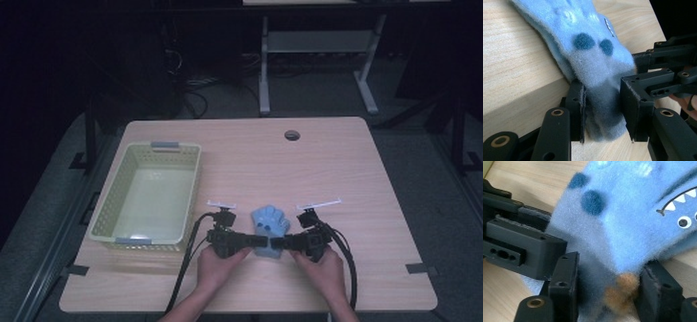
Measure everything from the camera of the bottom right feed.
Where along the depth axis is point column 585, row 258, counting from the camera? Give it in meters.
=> 0.114m
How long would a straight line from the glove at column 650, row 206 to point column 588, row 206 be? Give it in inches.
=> 1.4in
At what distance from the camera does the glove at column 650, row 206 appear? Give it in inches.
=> 4.3in
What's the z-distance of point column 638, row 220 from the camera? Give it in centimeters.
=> 10.8cm
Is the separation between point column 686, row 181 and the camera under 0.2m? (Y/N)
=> Y
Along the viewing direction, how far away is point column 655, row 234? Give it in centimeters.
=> 10.2cm
